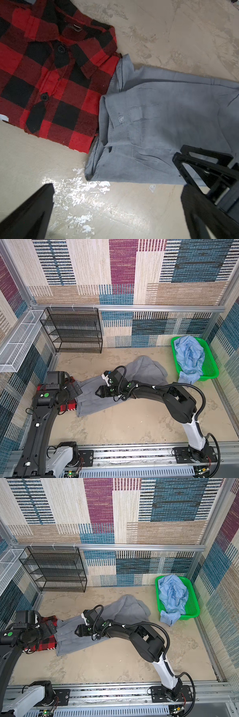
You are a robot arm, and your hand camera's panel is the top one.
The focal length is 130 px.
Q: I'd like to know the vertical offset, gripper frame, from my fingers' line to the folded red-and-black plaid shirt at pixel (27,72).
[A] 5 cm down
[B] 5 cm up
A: B
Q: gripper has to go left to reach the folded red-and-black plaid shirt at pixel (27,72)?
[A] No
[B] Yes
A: B
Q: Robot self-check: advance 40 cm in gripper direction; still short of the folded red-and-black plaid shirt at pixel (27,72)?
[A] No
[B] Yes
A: A
